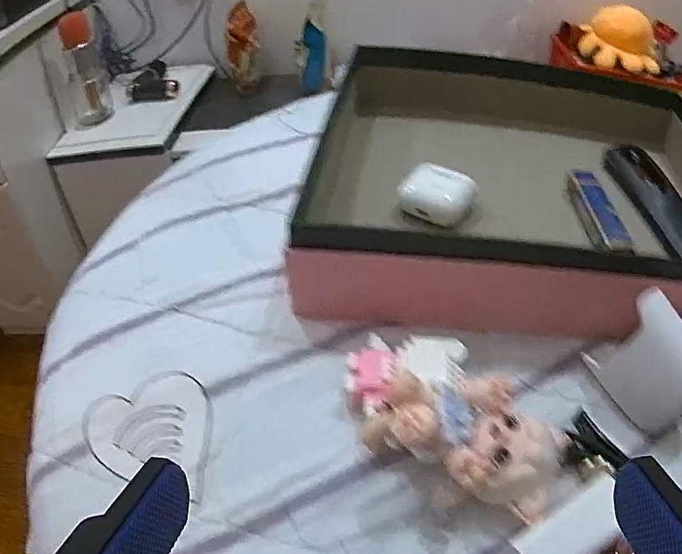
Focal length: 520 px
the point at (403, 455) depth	210 millimeters
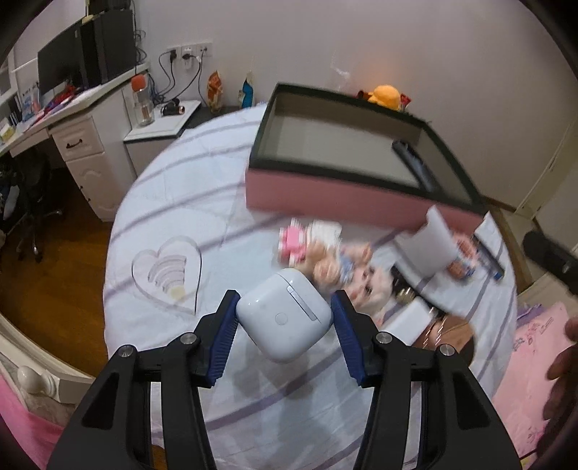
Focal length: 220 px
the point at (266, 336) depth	95 millimeters
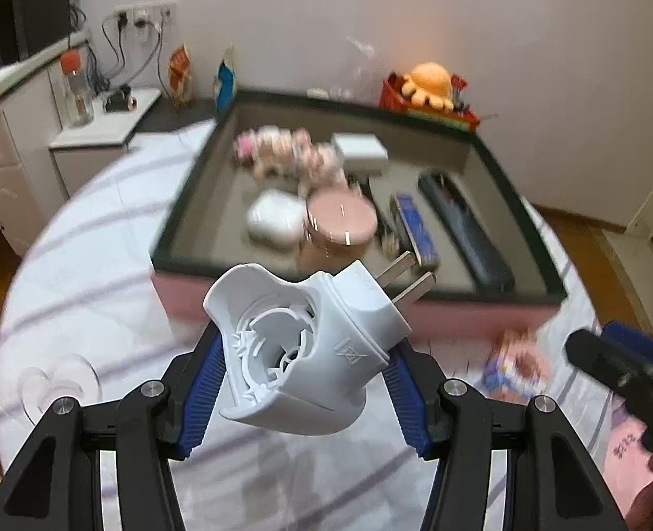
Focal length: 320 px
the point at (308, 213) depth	194 millimeters
